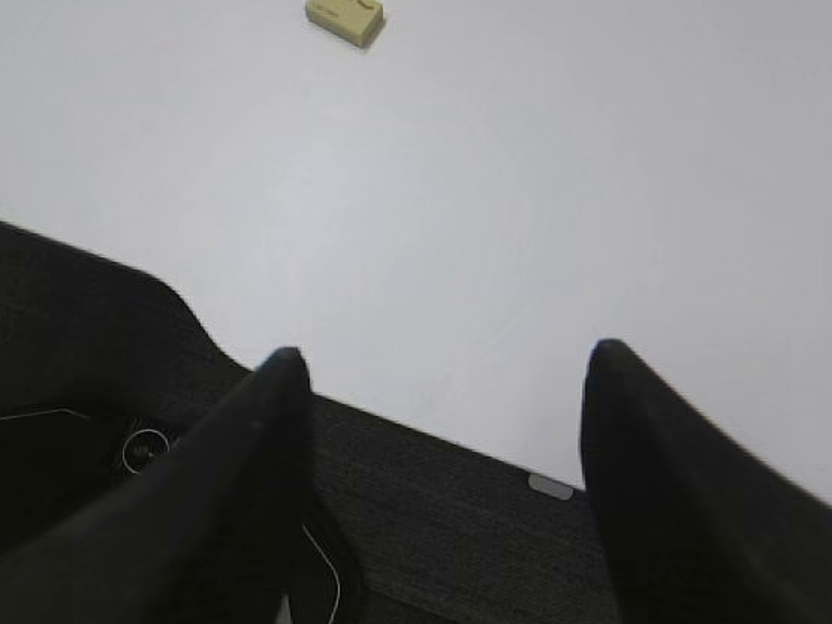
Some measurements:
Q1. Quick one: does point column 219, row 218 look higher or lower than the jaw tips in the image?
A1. Point column 219, row 218 is higher in the image.

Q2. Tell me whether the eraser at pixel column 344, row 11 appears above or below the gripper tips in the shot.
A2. In the shot, the eraser at pixel column 344, row 11 is above the gripper tips.

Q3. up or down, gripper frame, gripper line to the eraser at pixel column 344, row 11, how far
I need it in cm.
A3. Around 2.9 cm up, I think.

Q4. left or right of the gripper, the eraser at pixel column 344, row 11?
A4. For the eraser at pixel column 344, row 11, it's left.

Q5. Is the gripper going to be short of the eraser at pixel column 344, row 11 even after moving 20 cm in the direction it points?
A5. yes

